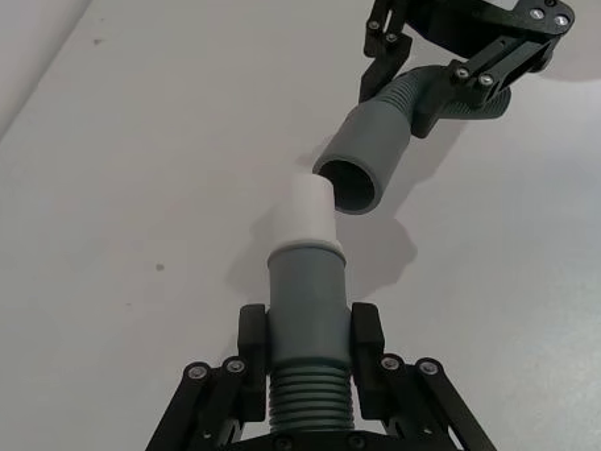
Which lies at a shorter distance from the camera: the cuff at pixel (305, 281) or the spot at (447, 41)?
cuff at pixel (305, 281)

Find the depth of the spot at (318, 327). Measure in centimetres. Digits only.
15.2

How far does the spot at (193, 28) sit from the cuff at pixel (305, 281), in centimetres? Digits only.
41.8

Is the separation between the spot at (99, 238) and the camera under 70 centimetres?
Yes

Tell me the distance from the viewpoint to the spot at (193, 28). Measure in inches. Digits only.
20.0

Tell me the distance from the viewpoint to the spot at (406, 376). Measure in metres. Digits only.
0.141

